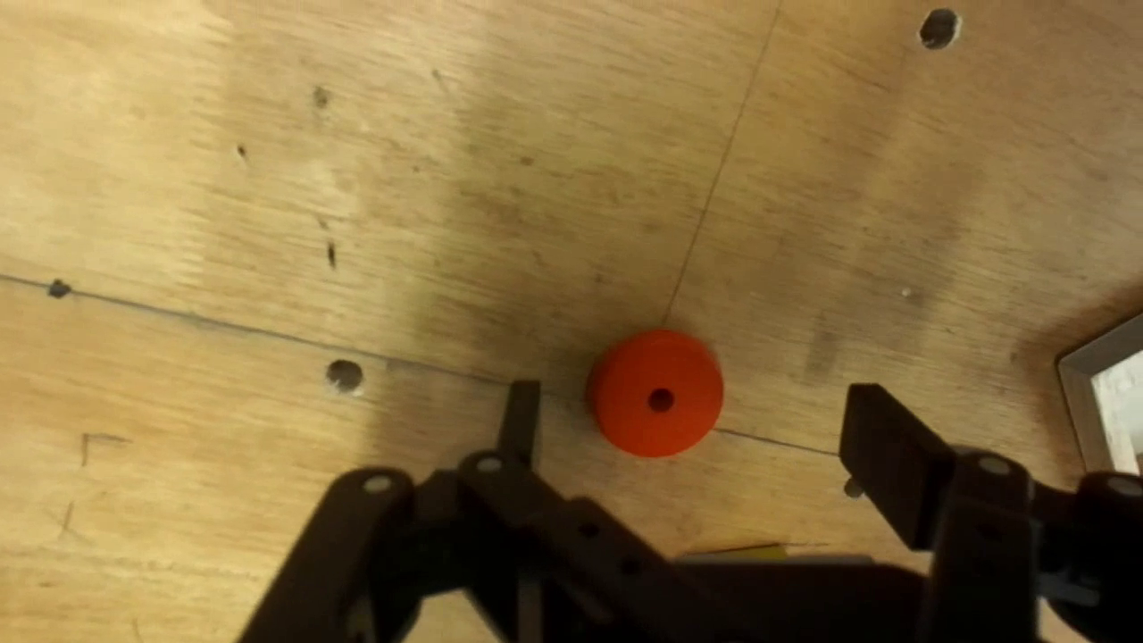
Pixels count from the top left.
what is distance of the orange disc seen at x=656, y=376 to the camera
The depth is 15.5 centimeters.
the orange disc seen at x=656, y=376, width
3.2 centimeters
